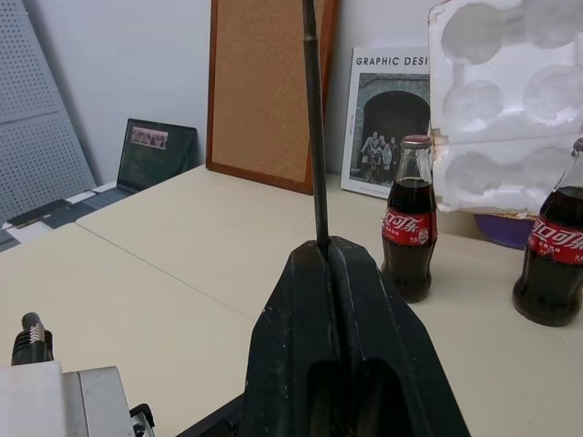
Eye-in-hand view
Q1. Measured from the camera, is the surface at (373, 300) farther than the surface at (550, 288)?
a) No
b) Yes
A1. a

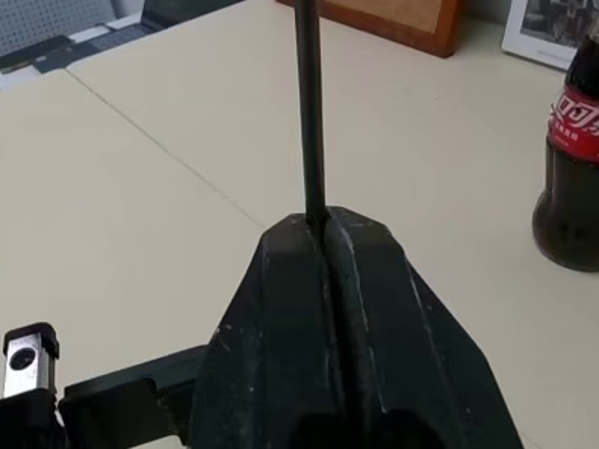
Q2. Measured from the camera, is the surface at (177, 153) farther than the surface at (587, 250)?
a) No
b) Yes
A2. b

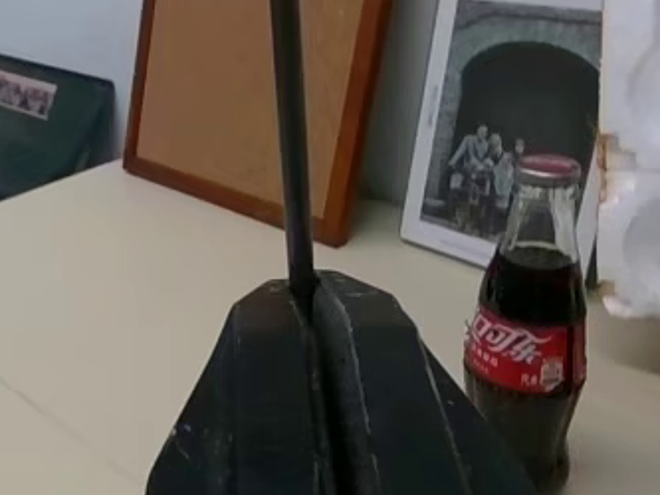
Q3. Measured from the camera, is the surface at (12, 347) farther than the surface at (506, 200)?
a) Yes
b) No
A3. b

